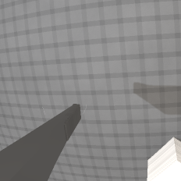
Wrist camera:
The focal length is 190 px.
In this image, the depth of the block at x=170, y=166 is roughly 19.5 cm.
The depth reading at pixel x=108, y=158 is 27.5 cm.
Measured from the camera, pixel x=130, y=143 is 25.4 cm away.
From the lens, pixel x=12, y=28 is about 24.8 cm away.
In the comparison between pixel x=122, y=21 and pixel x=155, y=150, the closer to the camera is pixel x=122, y=21.
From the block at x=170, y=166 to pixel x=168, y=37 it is 14.5 cm.
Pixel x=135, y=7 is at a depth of 19.1 cm.
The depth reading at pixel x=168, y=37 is 19.2 cm.
